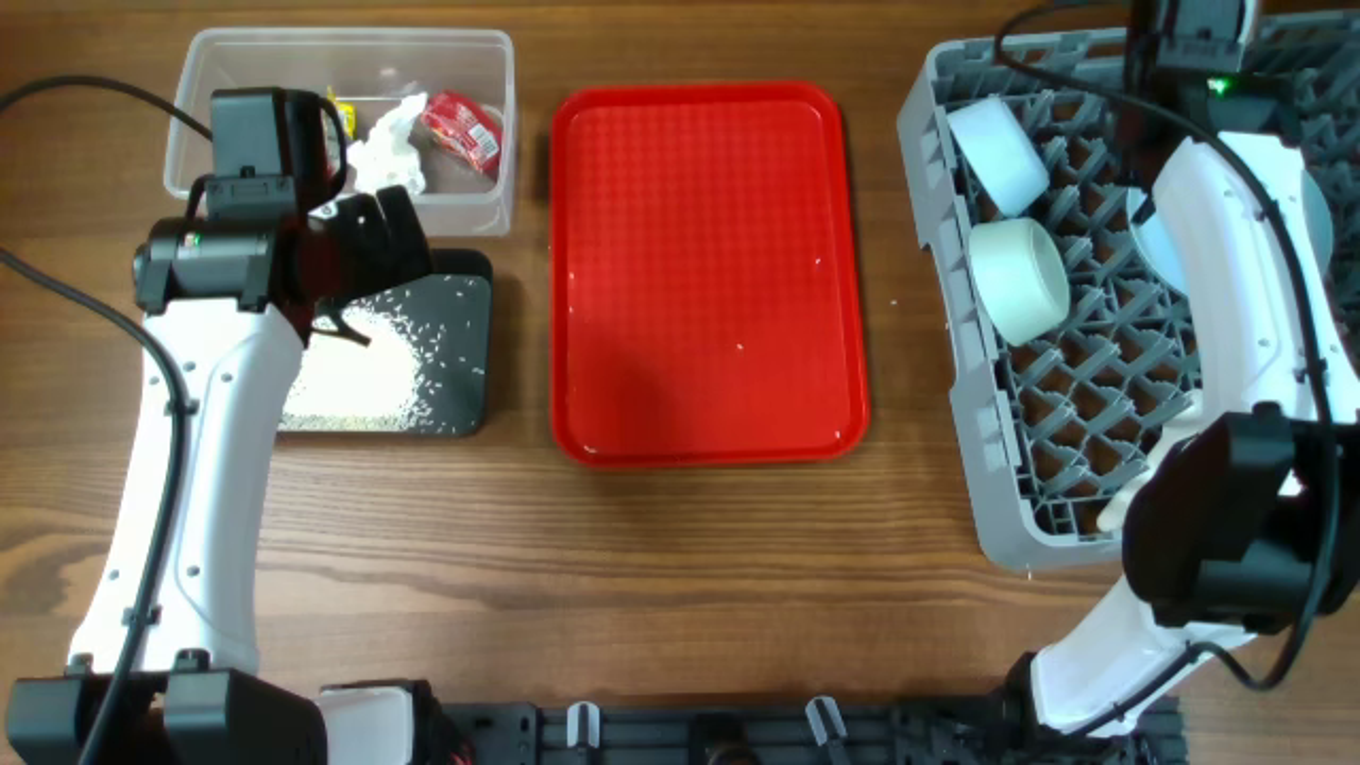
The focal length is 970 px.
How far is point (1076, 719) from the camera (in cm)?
64.6
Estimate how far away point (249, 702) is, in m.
0.398
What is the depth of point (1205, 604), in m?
0.485
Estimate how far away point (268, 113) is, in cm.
53.2
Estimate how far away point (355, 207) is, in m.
0.664
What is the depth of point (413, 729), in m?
0.675
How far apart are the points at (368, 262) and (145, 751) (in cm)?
34.4
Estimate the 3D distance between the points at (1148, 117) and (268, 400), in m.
0.505
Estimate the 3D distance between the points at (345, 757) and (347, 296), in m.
0.300
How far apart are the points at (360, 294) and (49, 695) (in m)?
0.344
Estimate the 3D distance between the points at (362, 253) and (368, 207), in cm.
3.2
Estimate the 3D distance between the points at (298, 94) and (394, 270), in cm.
14.8
